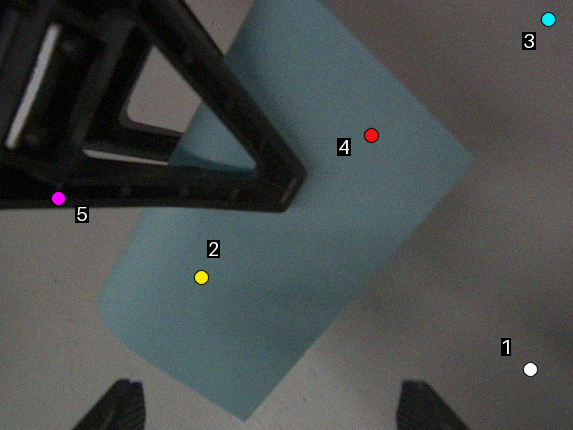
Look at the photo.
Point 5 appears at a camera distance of 8.9 centimeters.
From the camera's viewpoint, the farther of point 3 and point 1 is point 3.
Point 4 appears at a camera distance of 11.7 centimeters.
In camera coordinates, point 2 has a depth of 12.9 centimeters.
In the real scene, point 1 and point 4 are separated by 10.0 centimeters, point to point.
